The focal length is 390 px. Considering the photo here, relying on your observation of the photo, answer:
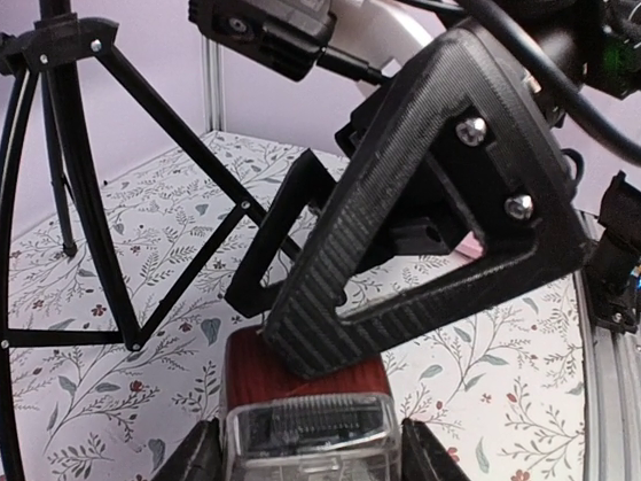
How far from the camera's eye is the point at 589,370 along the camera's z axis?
319 millimetres

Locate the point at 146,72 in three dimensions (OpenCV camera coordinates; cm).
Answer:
(-31.4, -30.5, 61.6)

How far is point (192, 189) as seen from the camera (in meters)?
0.570

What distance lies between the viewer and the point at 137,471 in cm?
22.6

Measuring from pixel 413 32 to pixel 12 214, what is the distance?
0.202 metres

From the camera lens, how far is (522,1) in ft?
0.409

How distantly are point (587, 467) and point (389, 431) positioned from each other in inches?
11.62

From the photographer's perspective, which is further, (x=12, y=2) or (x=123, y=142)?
(x=123, y=142)

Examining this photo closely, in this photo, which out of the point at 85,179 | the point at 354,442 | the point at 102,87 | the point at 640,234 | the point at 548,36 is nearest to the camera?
the point at 354,442

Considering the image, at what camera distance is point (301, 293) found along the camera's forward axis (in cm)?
7.9

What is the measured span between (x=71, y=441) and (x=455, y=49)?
338 millimetres

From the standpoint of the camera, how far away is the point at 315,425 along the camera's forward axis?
7.7cm

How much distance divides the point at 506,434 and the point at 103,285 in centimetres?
33.8

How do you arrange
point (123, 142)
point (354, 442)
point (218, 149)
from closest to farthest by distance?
point (354, 442) < point (123, 142) < point (218, 149)

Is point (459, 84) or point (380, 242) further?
point (380, 242)

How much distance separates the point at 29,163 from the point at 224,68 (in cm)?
46.1

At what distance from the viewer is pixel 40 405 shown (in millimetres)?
252

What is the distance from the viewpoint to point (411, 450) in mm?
75

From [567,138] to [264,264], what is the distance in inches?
24.63

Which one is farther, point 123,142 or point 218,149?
point 218,149

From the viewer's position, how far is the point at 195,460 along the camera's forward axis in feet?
0.226

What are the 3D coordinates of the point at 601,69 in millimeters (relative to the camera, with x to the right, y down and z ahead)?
(141, -85, 148)

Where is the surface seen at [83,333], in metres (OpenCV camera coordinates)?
(-0.172, 0.068, 0.243)
